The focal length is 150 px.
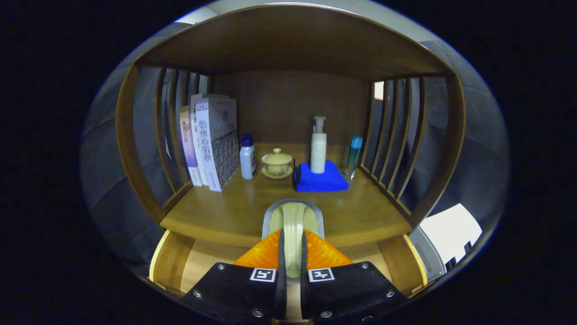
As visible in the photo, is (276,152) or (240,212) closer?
(240,212)

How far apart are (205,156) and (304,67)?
0.372 metres

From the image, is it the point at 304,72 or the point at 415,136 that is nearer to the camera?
the point at 415,136

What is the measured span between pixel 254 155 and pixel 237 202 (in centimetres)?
15.0

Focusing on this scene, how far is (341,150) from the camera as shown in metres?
0.481

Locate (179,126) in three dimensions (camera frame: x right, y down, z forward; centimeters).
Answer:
(-25.9, -11.0, 25.0)

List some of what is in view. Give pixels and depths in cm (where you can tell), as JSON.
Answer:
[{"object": "blue cap", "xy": [247, 140], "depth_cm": 34.1}, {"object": "open light-wood drawer", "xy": [171, 259]}, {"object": "teal cap", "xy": [356, 142], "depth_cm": 37.0}, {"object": "brown wooden tabletop", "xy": [226, 212], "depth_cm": 26.4}]

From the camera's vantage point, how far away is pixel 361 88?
1.235ft

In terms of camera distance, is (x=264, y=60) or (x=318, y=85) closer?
(x=264, y=60)

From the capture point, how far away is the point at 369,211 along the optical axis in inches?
10.90

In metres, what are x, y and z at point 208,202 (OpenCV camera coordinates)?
(-0.187, 0.087, 0.283)

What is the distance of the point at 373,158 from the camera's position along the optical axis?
0.404 meters

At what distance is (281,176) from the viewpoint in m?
0.385

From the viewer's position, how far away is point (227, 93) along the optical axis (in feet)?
1.212

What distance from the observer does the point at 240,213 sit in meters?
0.267

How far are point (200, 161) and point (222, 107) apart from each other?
6.13 inches

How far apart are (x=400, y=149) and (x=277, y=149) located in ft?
1.032

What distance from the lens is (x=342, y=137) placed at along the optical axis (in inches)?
18.15
